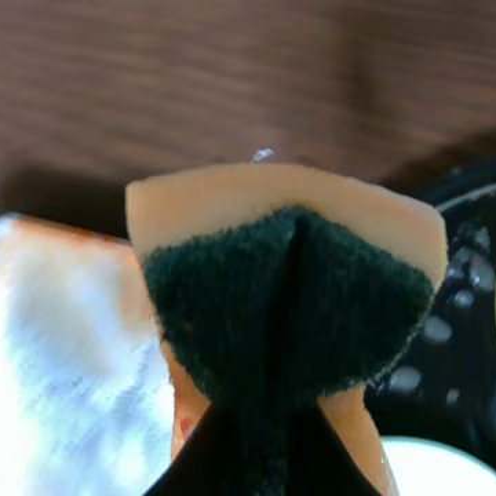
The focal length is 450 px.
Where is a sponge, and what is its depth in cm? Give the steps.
Pixel: (291, 255)
Opposite edges: (161, 329), (415, 329)
Span in the image = 415 − 161 = 254 px
Actual span ≈ 4.9 cm
Distance from the camera = focal length × actual span / span in the image = 450 × 4.9 / 254 = 8.7 cm
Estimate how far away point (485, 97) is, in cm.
22.9
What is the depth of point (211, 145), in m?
0.25
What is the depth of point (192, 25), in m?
0.25
